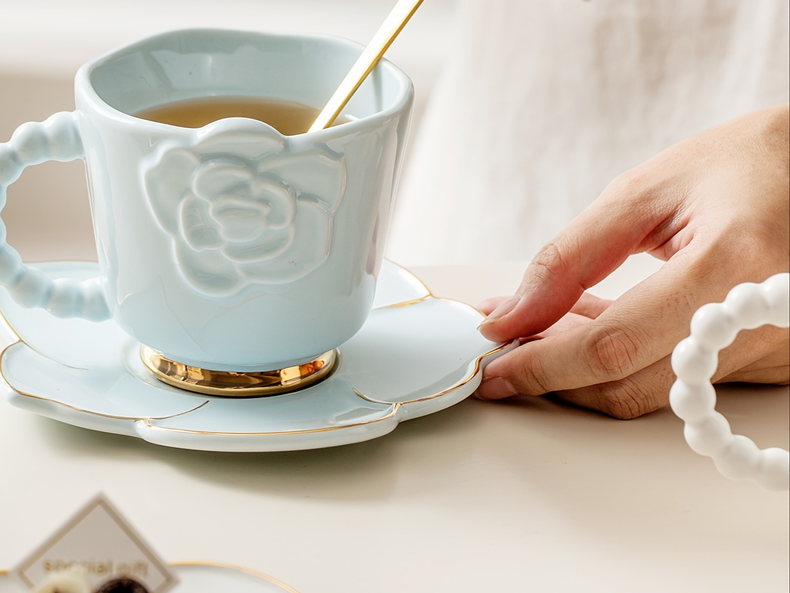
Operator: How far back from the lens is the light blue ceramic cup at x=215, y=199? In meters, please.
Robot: Depth: 0.537 meters.
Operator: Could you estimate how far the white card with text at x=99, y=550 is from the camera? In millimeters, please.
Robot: Maybe 456 millimeters.
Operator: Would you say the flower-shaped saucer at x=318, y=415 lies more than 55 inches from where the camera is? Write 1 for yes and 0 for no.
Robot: 0
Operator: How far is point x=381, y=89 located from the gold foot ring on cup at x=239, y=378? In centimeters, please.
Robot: About 9.7 centimeters, straight-line.
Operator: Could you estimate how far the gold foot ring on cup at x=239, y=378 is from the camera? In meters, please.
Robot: It's roughly 0.576 meters from the lens.
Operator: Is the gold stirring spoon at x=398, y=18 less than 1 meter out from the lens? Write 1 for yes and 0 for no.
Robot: 1
